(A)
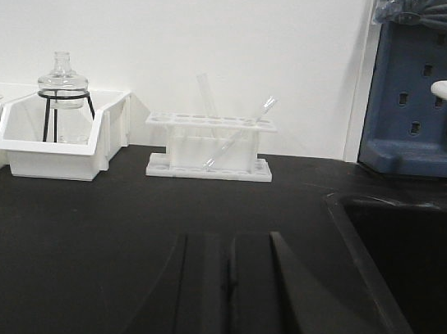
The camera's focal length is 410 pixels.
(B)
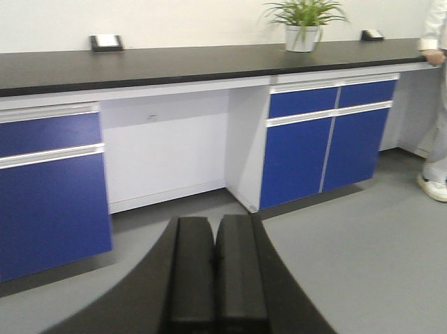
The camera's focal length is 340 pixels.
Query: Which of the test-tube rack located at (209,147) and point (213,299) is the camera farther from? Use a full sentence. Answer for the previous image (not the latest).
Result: Of the test-tube rack located at (209,147) and point (213,299), the one with the larger depth is the test-tube rack located at (209,147).
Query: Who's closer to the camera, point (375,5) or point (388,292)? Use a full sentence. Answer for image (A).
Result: For point (375,5) versus point (388,292), closer to the camera is point (388,292).
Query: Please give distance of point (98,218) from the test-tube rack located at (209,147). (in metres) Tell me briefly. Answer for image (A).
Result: Point (98,218) and the test-tube rack located at (209,147) are 0.239m apart.
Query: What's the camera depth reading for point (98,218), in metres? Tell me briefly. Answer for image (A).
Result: The depth of point (98,218) is 0.544m.
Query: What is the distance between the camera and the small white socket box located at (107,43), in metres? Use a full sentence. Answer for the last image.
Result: From the lens, the small white socket box located at (107,43) is about 1.668m away.
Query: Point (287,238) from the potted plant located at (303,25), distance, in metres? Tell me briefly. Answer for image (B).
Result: Straight-line distance, point (287,238) to the potted plant located at (303,25): 1.042m.
